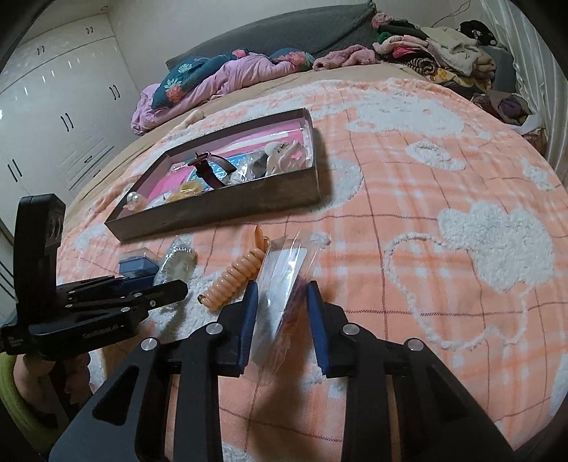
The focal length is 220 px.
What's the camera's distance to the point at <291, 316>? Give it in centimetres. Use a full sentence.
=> The distance from the camera to the point at <291, 316> is 11.8 cm.
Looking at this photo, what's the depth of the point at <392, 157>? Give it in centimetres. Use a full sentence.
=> From the viewpoint of this photo, the point at <392, 157> is 21.9 cm away.
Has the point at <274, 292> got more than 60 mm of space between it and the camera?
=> Yep.
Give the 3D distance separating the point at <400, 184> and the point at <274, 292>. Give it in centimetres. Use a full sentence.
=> The vector from the point at <400, 184> to the point at <274, 292> has a length of 15.7 cm.
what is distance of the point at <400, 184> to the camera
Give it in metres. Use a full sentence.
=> The estimated depth of the point at <400, 184> from the camera is 0.184 m.
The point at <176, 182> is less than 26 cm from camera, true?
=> Nope.
